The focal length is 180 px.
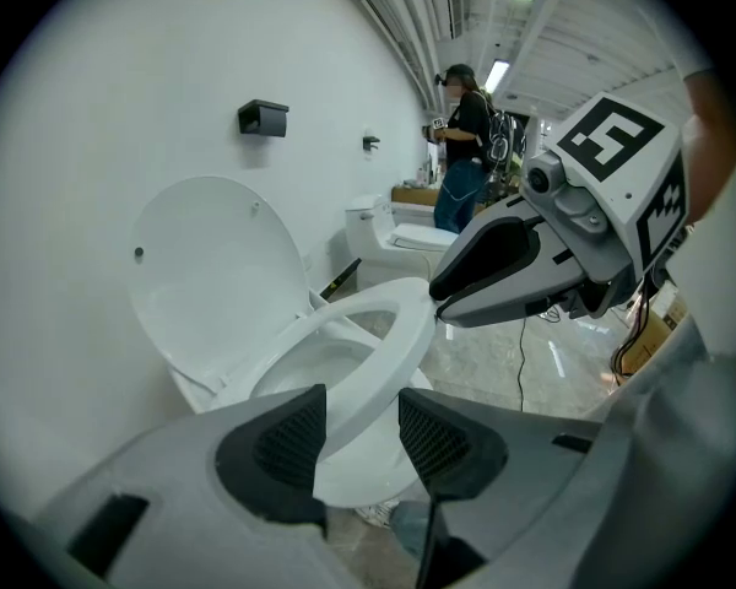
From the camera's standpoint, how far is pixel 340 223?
4.231 ft

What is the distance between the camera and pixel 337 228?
4.186 ft

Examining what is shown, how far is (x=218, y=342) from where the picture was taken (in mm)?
313

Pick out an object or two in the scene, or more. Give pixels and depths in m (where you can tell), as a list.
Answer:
- person (460, 146)
- lid (214, 269): 0.302 m
- black holder (264, 117)
- bowl (363, 470)

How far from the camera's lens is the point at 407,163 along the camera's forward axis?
2649 millimetres

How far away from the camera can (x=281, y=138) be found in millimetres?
642

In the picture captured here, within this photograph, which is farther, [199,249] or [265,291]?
[265,291]

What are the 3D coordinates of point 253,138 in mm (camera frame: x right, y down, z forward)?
(-442, -620, 526)

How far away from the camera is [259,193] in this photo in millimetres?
645

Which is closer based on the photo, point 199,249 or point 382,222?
point 199,249

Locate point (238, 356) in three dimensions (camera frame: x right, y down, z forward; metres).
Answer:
(-0.287, 0.138, 0.348)

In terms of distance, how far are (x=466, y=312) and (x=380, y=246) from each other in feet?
3.339

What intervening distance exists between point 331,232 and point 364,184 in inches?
25.83

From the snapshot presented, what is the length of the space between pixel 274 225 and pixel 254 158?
47.4 cm

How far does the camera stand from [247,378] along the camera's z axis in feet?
1.073

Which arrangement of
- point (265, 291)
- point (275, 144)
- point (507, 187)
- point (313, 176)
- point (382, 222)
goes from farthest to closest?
point (507, 187), point (382, 222), point (313, 176), point (275, 144), point (265, 291)

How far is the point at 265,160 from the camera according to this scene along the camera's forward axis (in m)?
0.616

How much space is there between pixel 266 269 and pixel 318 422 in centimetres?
40.6
